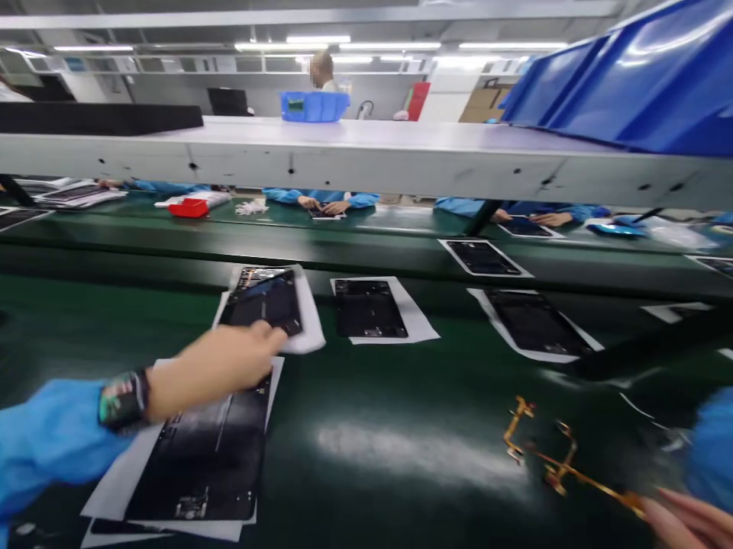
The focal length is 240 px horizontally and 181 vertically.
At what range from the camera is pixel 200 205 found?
34.01 inches

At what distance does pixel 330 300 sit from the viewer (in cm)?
60.5

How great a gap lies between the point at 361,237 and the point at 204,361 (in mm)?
776

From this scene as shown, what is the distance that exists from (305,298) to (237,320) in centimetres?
12.4

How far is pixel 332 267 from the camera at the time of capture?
71.9 centimetres

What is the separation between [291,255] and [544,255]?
2.849 feet

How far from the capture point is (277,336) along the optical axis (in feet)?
0.828

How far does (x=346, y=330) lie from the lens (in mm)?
529

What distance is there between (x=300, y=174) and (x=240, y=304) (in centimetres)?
32.2

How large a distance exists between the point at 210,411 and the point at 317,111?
0.795 metres

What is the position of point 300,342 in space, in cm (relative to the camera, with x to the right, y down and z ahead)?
(-8.0, 11.0, 27.1)

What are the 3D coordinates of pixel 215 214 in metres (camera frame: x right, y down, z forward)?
(-0.654, -0.350, 0.919)

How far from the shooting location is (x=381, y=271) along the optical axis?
0.752 meters

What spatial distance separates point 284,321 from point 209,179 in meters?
0.244

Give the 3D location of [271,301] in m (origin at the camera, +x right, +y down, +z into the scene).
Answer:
(-0.162, 0.063, 0.379)

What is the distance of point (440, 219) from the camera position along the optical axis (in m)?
1.256

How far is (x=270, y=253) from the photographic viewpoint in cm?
73.3

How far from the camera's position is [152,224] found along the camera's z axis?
2.460 ft
